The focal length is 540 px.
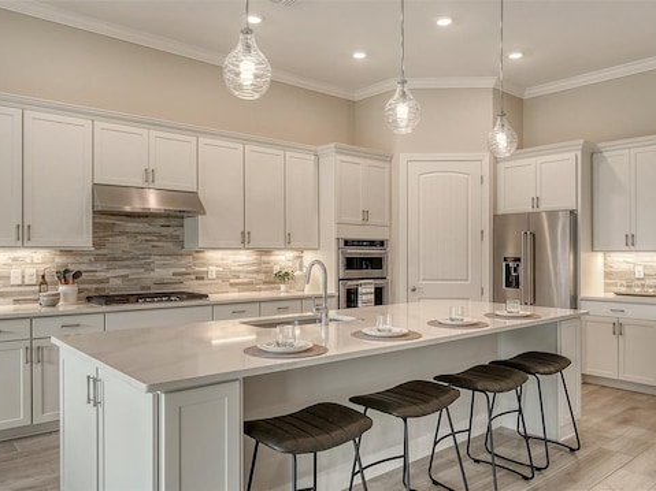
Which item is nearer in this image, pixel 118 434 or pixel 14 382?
pixel 118 434

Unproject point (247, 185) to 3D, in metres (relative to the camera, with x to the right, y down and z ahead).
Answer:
(-0.74, -0.56, 5.09)

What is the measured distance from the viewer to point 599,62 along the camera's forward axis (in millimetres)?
5216

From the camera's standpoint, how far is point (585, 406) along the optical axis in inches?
171

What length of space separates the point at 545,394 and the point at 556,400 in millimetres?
90

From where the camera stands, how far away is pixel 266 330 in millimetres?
2846

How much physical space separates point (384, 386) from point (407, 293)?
9.12ft

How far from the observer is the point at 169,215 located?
4.84m

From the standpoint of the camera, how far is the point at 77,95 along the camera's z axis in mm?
4495

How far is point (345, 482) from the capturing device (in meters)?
2.85

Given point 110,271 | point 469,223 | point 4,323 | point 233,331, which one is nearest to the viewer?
point 233,331

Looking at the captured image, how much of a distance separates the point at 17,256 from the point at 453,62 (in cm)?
415

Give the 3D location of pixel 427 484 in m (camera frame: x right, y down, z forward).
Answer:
(0.55, 1.30, 2.94)

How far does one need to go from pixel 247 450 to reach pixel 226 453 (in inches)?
23.9

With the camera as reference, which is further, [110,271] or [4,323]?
[110,271]

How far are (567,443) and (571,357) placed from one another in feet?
1.84

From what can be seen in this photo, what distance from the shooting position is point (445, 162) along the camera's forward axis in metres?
5.71

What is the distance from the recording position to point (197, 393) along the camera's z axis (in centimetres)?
187

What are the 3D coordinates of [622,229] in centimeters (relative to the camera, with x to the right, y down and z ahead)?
(282, -16, 505)

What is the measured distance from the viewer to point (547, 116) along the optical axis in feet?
19.7

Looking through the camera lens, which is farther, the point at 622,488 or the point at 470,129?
the point at 470,129

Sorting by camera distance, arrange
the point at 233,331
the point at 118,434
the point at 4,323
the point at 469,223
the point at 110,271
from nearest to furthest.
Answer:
the point at 118,434
the point at 233,331
the point at 4,323
the point at 110,271
the point at 469,223

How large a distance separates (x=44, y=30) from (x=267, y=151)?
2.00m
